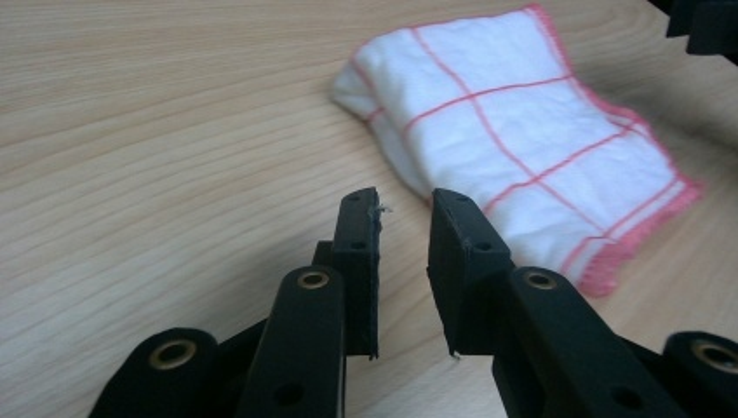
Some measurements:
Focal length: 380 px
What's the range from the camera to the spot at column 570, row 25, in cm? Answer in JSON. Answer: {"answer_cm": 30.1}
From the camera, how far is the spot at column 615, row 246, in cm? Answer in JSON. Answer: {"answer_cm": 13.8}
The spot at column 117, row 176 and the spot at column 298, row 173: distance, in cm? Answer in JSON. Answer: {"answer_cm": 6.1}
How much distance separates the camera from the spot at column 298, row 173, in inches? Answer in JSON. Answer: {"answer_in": 5.8}
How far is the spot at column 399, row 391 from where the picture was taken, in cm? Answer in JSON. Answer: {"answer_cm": 11.2}
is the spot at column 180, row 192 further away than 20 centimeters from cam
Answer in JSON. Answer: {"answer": false}
